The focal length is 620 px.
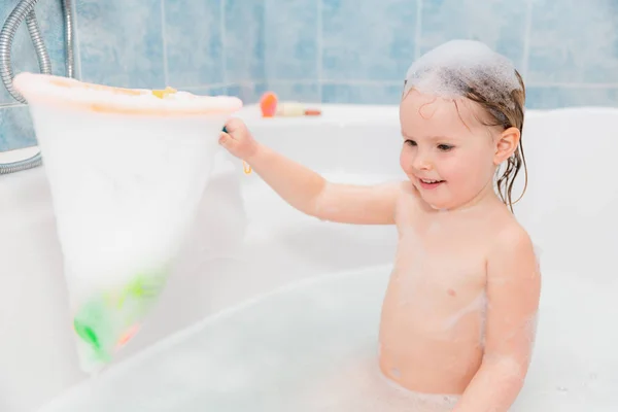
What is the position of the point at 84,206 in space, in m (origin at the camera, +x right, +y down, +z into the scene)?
(-0.24, 0.00, 0.66)

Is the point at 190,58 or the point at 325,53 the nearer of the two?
the point at 190,58

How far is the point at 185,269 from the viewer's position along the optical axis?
45.5 inches

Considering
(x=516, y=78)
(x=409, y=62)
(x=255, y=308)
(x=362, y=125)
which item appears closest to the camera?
(x=516, y=78)

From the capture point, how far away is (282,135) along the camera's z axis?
156 cm

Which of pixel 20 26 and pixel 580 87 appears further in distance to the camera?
pixel 580 87

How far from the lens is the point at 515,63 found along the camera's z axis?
1918 mm

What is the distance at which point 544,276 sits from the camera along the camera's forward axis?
1479 mm

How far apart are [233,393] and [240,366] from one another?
8 centimetres

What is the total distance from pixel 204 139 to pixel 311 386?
49 cm

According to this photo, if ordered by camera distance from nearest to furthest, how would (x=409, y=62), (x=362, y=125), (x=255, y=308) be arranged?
(x=255, y=308), (x=362, y=125), (x=409, y=62)

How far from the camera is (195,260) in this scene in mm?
1187

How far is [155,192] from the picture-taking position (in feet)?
2.23

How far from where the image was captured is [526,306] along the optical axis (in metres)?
0.83

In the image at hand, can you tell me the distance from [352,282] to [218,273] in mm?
326

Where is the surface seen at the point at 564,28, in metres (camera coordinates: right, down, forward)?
(0.76, -0.53, 1.86)

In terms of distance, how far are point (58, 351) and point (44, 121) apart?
454 millimetres

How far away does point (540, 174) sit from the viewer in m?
1.52

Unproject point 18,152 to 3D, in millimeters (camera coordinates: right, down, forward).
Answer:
(-517, -94, 1110)

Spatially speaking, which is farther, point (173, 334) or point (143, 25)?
point (143, 25)

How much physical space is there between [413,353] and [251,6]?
147 cm

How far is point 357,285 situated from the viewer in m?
1.40

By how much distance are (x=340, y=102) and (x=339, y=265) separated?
2.79 ft
